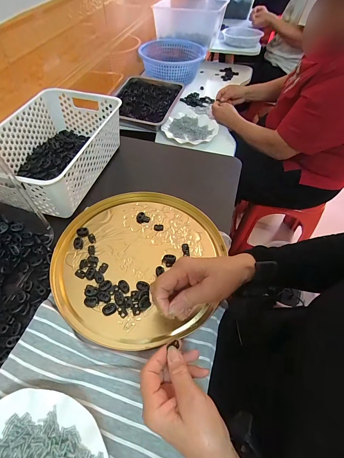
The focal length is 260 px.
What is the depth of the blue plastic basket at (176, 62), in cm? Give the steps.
Endpoints: (138, 49), (201, 62)
Physical size ≈ 28.0 cm
Size in the image = √((201 − 138)² + (62 − 49)²) = 64 px
Distance from the camera = focal length × physical size / size in the image = 260 × 28.0 / 64 = 113.8 cm
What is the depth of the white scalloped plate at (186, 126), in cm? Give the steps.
Endpoints: (161, 126), (217, 133)
Physical size ≈ 19.5 cm
Size in the image = √((217 − 161)² + (133 − 126)²) = 56 px
Distance from the camera = focal length × physical size / size in the image = 260 × 19.5 / 56 = 90.5 cm
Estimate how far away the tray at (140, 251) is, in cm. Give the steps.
Endpoints: (52, 254), (227, 253)
Physical size ≈ 30.6 cm
Size in the image = √((227 − 52)² + (254 − 253)²) = 175 px
Distance from the camera = focal length × physical size / size in the image = 260 × 30.6 / 175 = 45.5 cm
